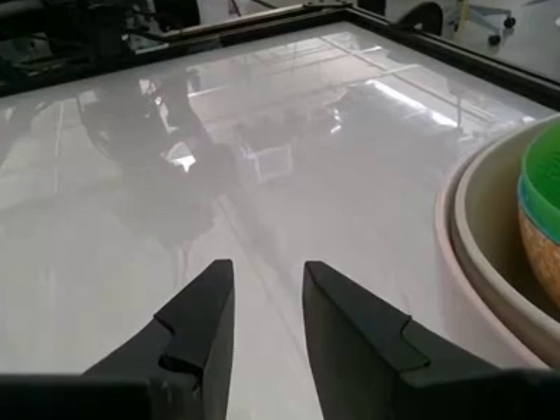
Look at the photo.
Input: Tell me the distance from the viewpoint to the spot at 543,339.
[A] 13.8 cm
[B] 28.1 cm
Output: A
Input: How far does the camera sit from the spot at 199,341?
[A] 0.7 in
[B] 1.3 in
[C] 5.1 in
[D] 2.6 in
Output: D
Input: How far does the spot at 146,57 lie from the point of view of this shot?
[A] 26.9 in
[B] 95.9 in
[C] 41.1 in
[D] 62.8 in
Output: A
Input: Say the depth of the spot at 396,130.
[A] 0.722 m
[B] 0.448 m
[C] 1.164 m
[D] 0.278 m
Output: B
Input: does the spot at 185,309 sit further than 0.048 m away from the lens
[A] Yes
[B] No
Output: A
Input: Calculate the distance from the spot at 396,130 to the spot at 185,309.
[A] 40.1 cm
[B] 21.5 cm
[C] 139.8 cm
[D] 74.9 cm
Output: A
